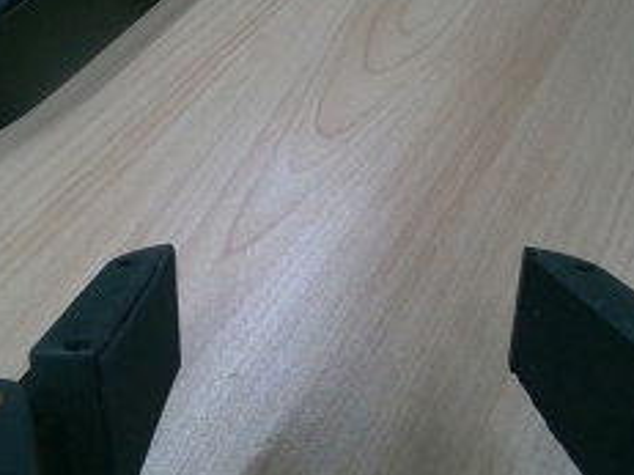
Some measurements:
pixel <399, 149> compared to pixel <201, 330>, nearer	Pixel <201, 330>.
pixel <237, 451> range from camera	12.2 cm.
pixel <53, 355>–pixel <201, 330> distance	7.3 cm.
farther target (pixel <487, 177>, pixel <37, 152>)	Pixel <37, 152>.
